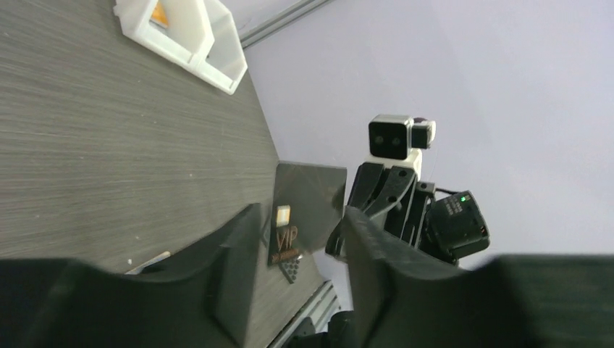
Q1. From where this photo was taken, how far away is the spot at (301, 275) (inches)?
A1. approximately 27.6in

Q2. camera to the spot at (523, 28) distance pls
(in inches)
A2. approximately 27.1in

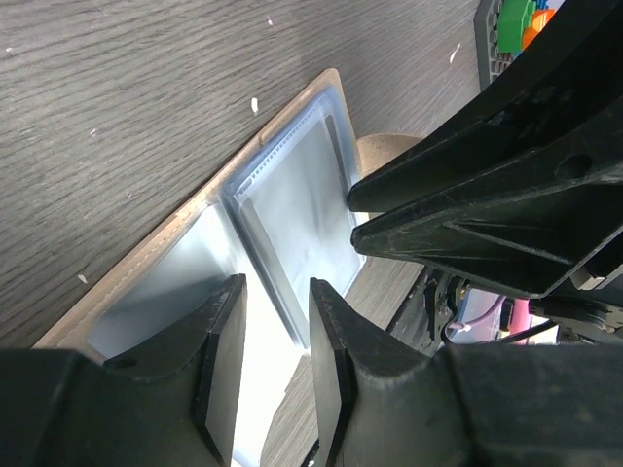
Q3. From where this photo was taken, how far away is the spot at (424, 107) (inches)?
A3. approximately 11.4in

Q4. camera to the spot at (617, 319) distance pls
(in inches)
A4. approximately 13.8in

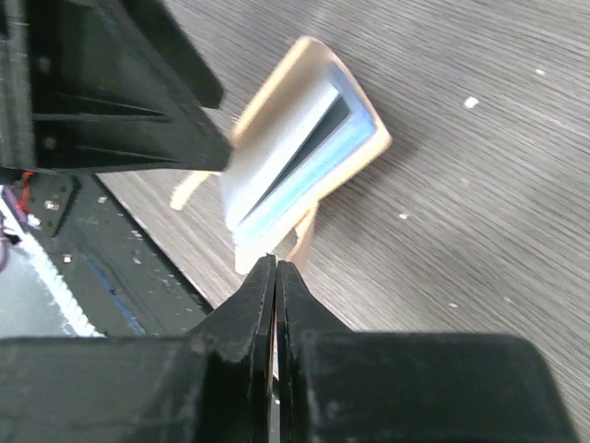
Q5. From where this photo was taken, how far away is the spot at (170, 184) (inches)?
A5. approximately 11.7in

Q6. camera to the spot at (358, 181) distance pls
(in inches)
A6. approximately 8.6in

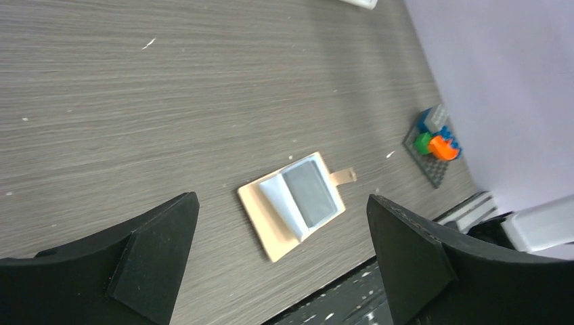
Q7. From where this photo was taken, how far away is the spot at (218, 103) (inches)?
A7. approximately 15.6in

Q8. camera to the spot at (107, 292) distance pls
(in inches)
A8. approximately 2.9in

